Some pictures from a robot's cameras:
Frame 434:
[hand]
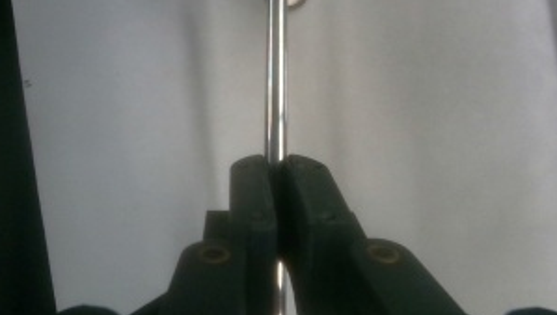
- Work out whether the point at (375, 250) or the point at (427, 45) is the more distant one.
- Looking at the point at (375, 250) and the point at (427, 45), the one further back is the point at (427, 45).
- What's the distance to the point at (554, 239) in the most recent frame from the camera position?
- From where the picture was taken, the point at (554, 239) in the most recent frame is about 19.0 centimeters away.
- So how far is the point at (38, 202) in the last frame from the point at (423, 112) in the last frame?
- Straight-line distance, the point at (38, 202) in the last frame to the point at (423, 112) in the last frame: 16.3 centimeters.
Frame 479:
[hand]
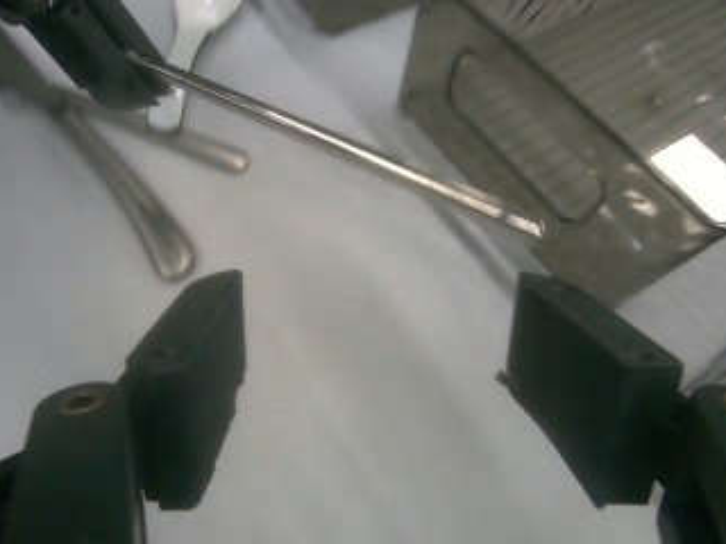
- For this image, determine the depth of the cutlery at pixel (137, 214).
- The cutlery at pixel (137, 214) sits 21.6 centimeters from the camera.
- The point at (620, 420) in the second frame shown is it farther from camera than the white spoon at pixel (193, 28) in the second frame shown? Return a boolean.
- false
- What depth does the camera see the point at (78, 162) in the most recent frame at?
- The depth of the point at (78, 162) in the most recent frame is 22.8 centimeters.
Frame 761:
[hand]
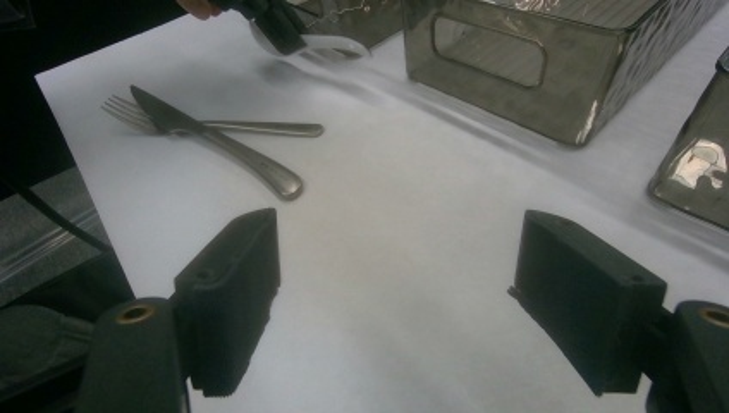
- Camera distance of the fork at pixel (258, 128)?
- The fork at pixel (258, 128) is at a depth of 29.3 centimeters.
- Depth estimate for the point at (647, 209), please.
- The point at (647, 209) lies at roughly 20.0 centimeters from the camera.
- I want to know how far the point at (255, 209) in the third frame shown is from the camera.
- Relative to the camera, the point at (255, 209) in the third frame shown sits at a depth of 24.3 centimeters.
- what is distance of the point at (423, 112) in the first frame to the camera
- The scene depth at the point at (423, 112) in the first frame is 18.0 centimeters.
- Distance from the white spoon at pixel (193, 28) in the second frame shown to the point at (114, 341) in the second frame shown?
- distance from the point at (114, 341) in the second frame shown to the white spoon at pixel (193, 28) in the second frame shown is roughly 18.4 centimeters
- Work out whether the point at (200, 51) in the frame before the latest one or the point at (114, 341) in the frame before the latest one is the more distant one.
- Of the point at (200, 51) in the frame before the latest one and the point at (114, 341) in the frame before the latest one, the more distant from the viewpoint is the point at (200, 51) in the frame before the latest one.
